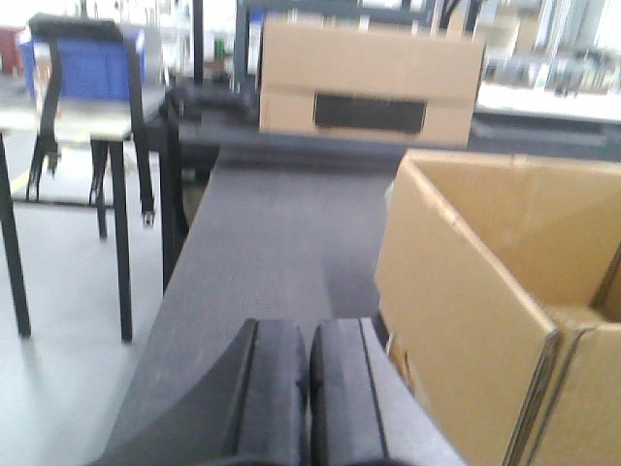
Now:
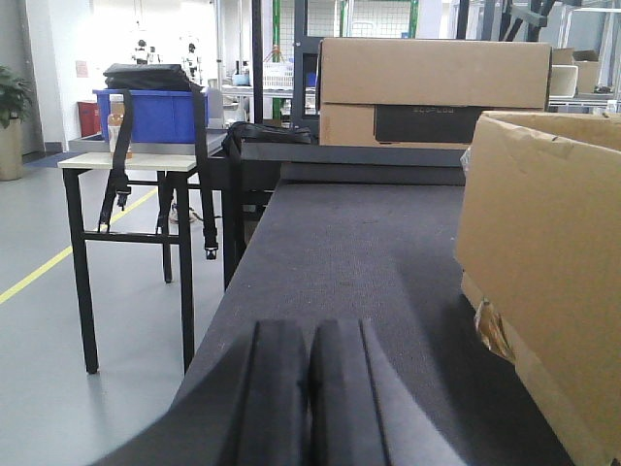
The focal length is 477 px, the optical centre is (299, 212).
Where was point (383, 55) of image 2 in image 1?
[325, 44]
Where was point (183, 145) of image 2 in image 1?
[117, 102]
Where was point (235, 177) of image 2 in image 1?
[173, 146]
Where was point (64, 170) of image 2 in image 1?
out of view
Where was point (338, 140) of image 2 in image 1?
[277, 121]
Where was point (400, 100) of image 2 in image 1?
[339, 90]
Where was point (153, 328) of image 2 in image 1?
[88, 287]
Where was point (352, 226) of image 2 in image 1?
[287, 225]
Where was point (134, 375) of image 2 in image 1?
[69, 336]
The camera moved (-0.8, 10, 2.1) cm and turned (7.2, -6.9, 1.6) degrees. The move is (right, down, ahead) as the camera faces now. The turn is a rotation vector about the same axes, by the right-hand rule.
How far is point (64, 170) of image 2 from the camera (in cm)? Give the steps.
In image 1: out of view, so can't triangulate
Depth ~ 148.8 cm
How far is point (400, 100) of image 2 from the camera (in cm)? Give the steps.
In image 1: (339, 90)
Lens distortion: small
Without the rotation = (339, 90) rotated by (-7.2, 6.9, -1.6) degrees = (394, 149)
Parallax in y = 149 - 100 = 49 px
Pixels from centre = 149 - 212 = -63 px
Depth = (focal length * move down - pixels from centre * move ahead) / parallax = (477 * 10 - (-63) * 2.1) / 49 = (4770 - (-132.3)) / 49 = 4902.3 / 49 = 100.0 cm
